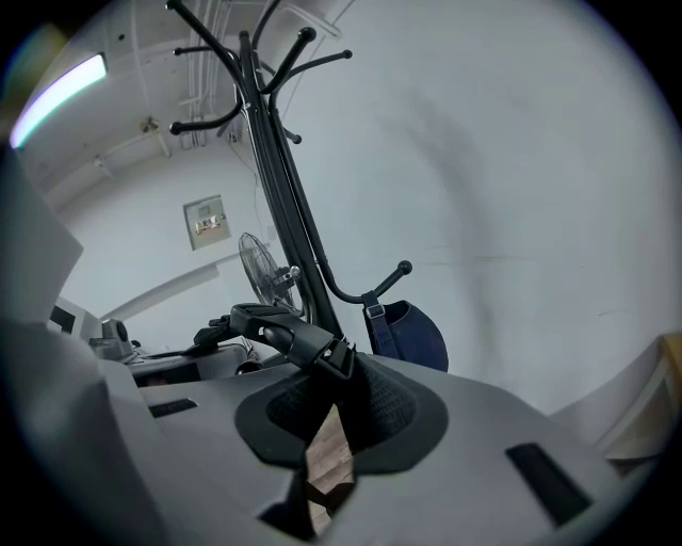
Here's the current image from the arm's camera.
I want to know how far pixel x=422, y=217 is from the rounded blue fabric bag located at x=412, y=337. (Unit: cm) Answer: 42.4
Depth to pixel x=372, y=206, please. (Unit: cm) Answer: 63.1
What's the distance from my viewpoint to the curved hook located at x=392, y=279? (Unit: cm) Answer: 23.0
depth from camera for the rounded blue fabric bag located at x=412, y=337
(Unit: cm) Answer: 20.4
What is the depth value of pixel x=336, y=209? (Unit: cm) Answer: 83.2
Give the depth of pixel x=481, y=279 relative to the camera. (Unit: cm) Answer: 39.1
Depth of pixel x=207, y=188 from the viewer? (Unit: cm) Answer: 157.6
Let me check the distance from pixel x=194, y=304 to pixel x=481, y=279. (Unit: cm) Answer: 245.9
